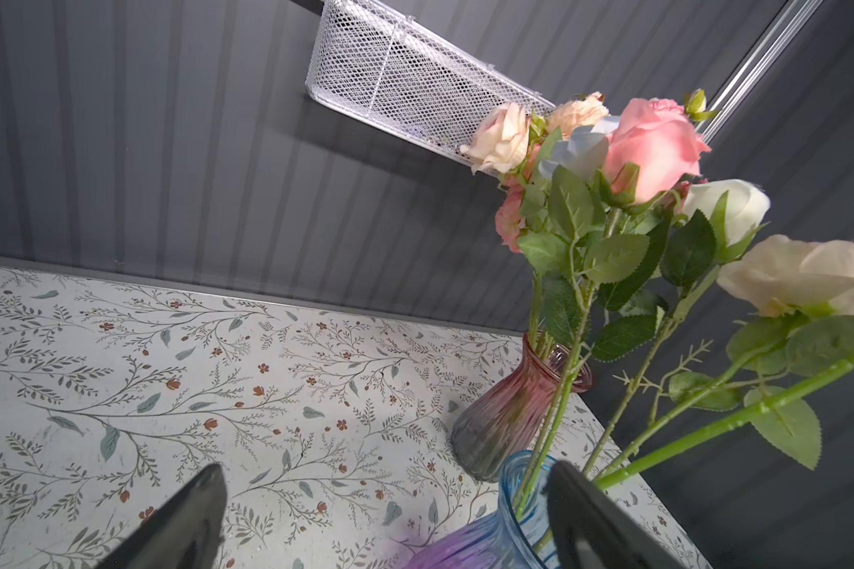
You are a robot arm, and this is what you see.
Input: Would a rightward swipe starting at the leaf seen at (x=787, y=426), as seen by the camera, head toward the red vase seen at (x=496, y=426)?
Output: no
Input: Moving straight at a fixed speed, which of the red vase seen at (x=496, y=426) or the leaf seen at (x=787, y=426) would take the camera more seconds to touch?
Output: the red vase
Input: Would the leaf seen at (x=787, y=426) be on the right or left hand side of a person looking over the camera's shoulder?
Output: right
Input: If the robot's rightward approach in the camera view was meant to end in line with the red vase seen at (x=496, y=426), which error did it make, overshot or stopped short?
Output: stopped short
